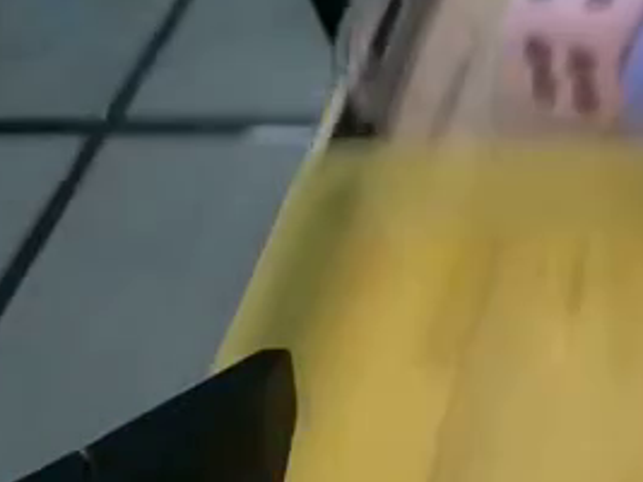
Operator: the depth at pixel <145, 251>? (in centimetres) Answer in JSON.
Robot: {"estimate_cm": 183.9}
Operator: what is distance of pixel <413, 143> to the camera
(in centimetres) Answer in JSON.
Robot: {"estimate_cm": 48.6}
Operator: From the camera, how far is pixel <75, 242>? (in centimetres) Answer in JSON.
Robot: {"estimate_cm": 195.6}
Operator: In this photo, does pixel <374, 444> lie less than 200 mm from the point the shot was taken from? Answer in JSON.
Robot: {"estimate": false}
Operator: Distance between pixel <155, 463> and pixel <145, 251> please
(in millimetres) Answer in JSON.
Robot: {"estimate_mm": 1801}
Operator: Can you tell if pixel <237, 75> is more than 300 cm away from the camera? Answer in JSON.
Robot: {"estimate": false}
